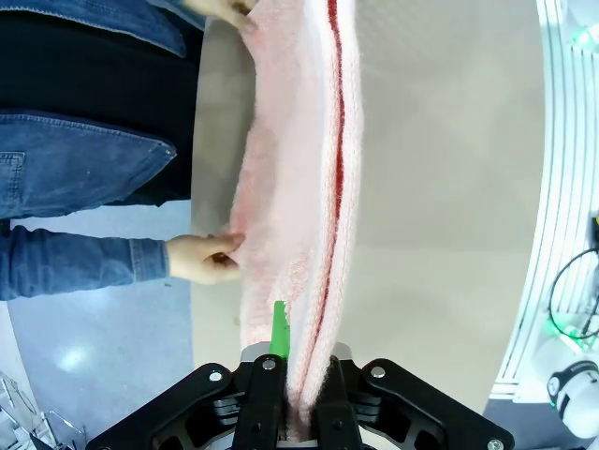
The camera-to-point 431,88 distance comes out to 46.8 centimeters.
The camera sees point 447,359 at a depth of 53.0 centimeters.
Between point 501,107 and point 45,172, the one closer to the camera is point 45,172.
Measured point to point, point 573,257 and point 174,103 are 84.9 centimeters apart.
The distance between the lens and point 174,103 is 52.2 centimeters.
